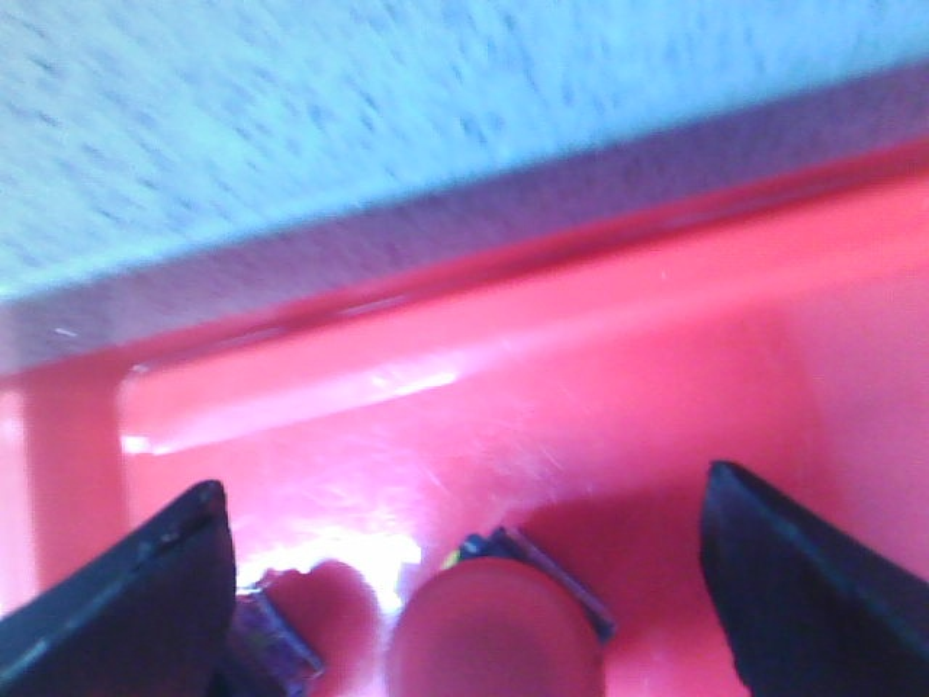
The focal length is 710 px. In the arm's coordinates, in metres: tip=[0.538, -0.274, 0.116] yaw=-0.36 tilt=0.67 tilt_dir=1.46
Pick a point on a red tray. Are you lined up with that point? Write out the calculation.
Red tray: at (581, 378)
Spot straight below the gripper: (530, 529)
Error right in the image: about 0.017 m
Error up in the image: about 0.041 m
Image right, in the arm's axes = (cos(yaw), sin(yaw)) = (cos(-0.36), sin(-0.36)) = (0.936, -0.352)
Image up, in the arm's axes = (-sin(yaw), cos(yaw)) = (0.352, 0.936)
Move = error right * image right + error up * image up = 0.017 * (0.936, -0.352) + 0.041 * (0.352, 0.936) = (0.030, 0.032) m
New position = tip + move = (0.538, -0.274) + (0.030, 0.032) = (0.568, -0.242) m
Length of the move = sqrt(0.030^2 + 0.032^2) = 0.044 m
Lined up (within 0.02 m)? 0.044 >= 0.02, so no
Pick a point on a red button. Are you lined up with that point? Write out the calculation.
Red button: at (494, 632)
Spot straight below the gripper: (530, 529)
Error right in the image: about 0.004 m
Error up in the image: about -0.016 m
Image right, in the arm's axes = (cos(yaw), sin(yaw)) = (cos(-0.36), sin(-0.36)) = (0.936, -0.352)
Image up, in the arm's axes = (-sin(yaw), cos(yaw)) = (0.352, 0.936)
Move = error right * image right + error up * image up = 0.004 * (0.936, -0.352) + (-0.016) * (0.352, 0.936) = (-0.002, -0.016) m
New position = tip + move = (0.538, -0.274) + (-0.002, -0.016) = (0.536, -0.290) m
Length of the move = sqrt((-0.002)^2 + (-0.016)^2) = 0.016 m
Lined up (within 0.02 m)? 0.016 < 0.02, so yes
